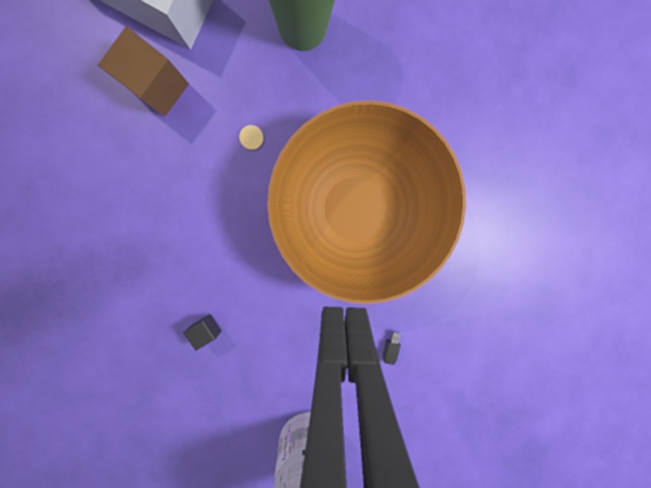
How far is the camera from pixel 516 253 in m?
0.294

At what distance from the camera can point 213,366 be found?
0.280 m

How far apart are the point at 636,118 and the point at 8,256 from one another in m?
0.687

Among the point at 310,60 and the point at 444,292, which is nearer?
the point at 310,60

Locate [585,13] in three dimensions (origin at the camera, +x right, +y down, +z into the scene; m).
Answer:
(0.280, -0.248, 0.276)

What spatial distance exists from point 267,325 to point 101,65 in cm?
27.4

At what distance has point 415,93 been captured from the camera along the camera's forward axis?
0.270 meters

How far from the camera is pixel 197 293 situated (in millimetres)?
272

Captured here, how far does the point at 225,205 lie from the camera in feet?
0.873

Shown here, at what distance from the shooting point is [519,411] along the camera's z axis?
31.2cm

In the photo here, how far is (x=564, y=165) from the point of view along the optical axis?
0.947ft

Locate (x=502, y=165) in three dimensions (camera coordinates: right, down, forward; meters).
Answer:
(0.197, -0.087, 0.284)

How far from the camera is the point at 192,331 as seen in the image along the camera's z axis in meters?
0.252

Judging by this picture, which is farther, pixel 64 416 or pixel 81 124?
pixel 64 416

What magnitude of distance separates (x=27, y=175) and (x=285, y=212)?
257mm

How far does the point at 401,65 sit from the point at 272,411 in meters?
0.401

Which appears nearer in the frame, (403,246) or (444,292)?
(403,246)
